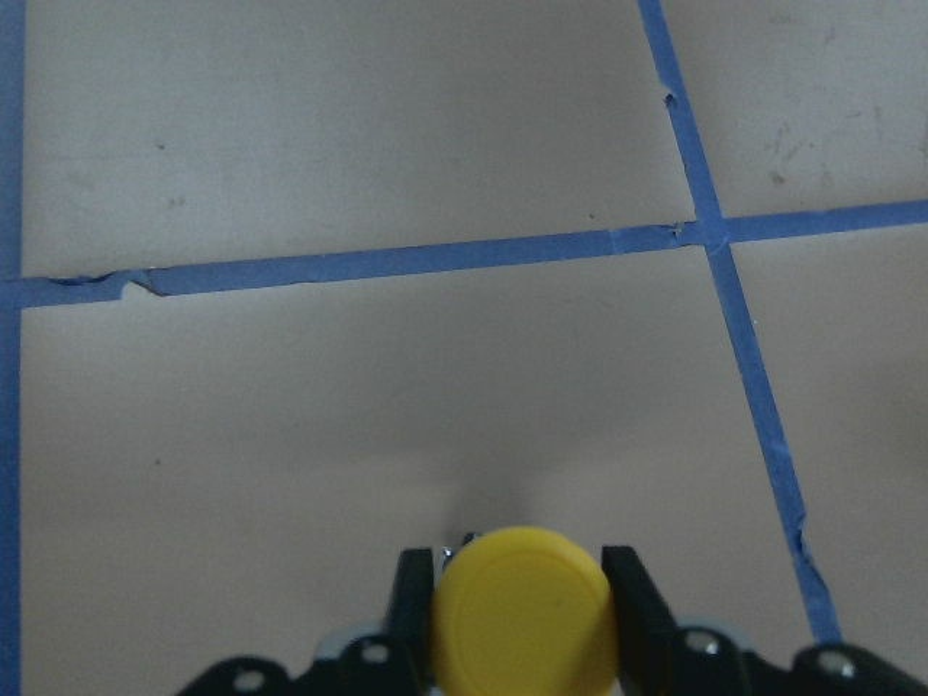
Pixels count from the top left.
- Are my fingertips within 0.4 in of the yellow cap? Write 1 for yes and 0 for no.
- 0
